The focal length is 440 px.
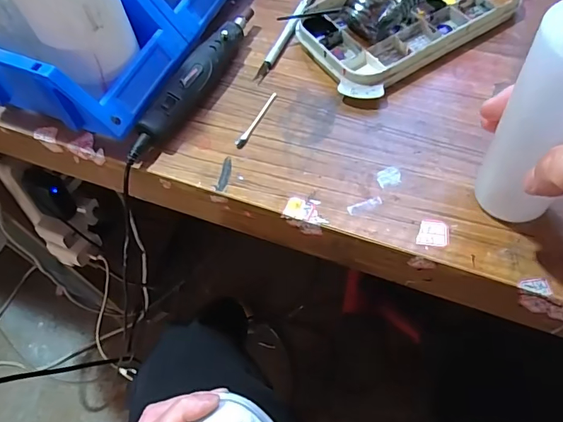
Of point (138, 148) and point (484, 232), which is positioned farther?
point (138, 148)

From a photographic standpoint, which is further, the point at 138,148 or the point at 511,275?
the point at 138,148

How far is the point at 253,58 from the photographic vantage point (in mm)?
394

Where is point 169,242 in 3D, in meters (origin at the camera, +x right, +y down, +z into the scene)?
(-0.271, 0.075, 1.072)

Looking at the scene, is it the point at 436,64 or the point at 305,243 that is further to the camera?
the point at 436,64

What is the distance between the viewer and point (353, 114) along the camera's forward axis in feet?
1.166

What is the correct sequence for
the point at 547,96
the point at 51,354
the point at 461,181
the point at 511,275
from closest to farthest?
the point at 547,96 → the point at 511,275 → the point at 461,181 → the point at 51,354

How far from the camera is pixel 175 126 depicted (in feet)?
1.133

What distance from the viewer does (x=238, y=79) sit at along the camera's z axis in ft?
1.250

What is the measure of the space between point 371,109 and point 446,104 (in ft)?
0.193

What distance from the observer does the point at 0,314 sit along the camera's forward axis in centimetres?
108.7

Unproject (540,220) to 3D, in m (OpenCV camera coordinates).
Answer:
(0.173, 0.007, 0.299)

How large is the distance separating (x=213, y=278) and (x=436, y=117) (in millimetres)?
808

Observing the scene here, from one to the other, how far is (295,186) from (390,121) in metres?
0.095

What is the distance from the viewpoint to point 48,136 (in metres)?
0.360

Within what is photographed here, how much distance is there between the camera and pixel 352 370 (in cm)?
95.2

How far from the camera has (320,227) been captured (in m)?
0.310

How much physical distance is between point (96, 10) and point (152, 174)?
0.385 feet

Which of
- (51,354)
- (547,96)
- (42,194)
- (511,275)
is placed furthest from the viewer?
(51,354)

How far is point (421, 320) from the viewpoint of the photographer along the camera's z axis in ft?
3.057

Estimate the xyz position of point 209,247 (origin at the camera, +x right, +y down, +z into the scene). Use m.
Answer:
(-0.175, 0.089, 1.069)

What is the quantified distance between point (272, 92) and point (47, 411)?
3.093 ft

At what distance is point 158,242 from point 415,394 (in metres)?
0.664
